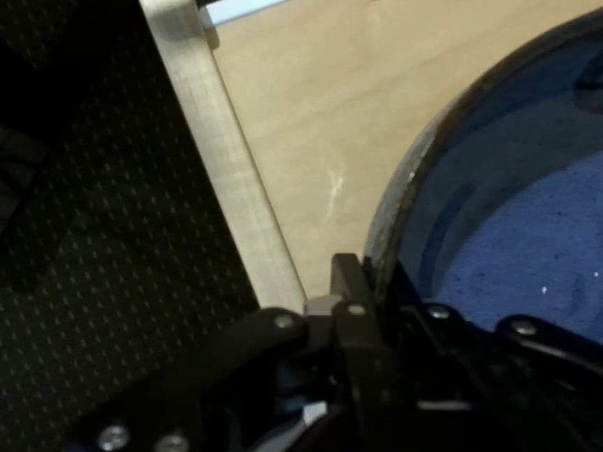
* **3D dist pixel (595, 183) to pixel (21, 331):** 36 in.
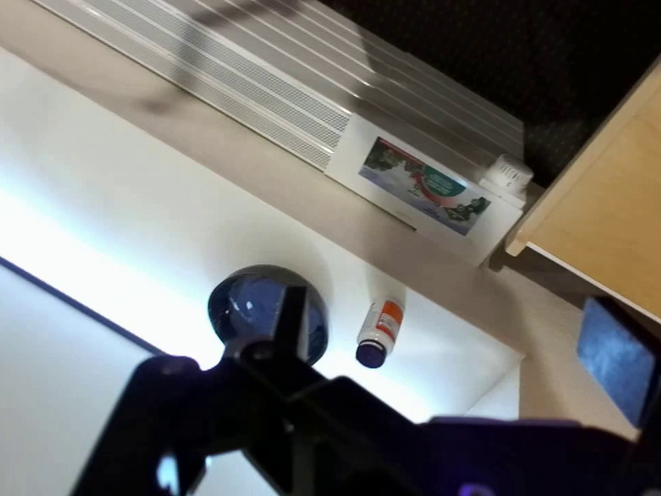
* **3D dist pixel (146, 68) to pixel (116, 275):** 14 in.
